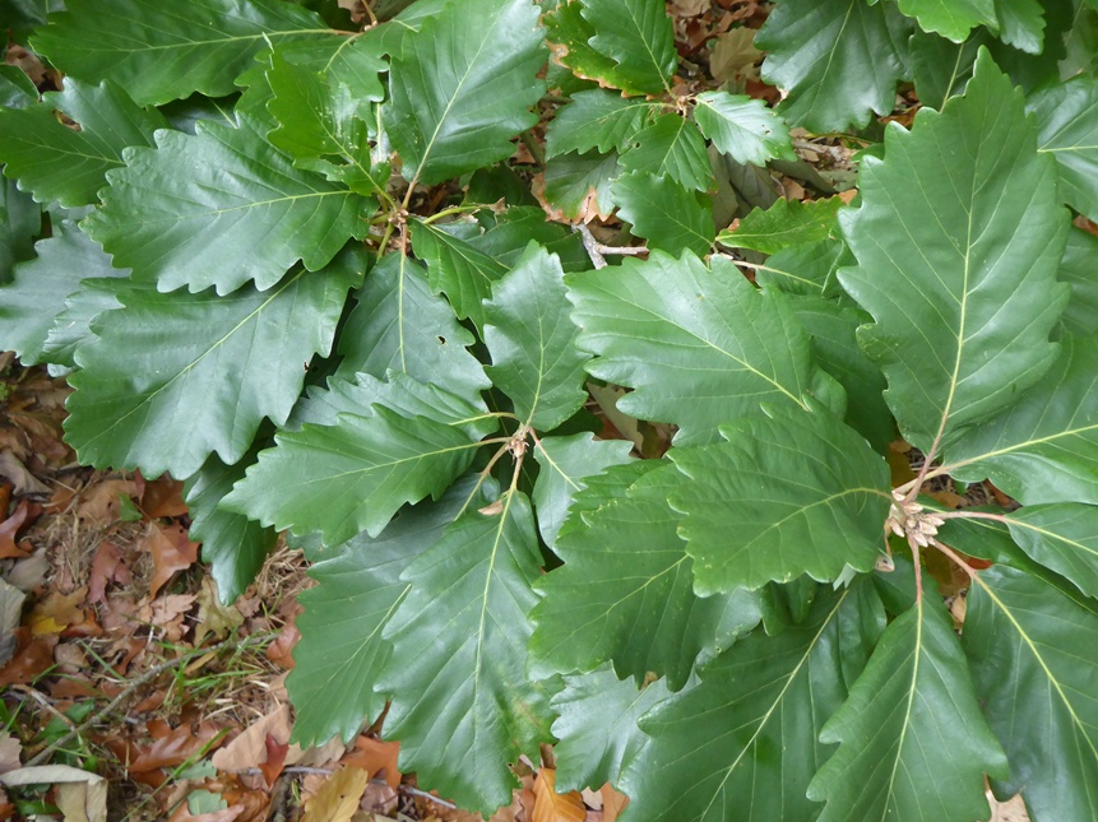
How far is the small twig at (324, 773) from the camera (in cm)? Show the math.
Opposite edges: (272, 793), (456, 805)
True span ≈ 15.0 cm
Span in the image = √((456 - 272)² + (805 - 793)²) = 184 px
Focal length ≈ 1240 px
Depth = focal length × true span / span in the image = 1240 × 15.0 / 184 = 101.1 cm
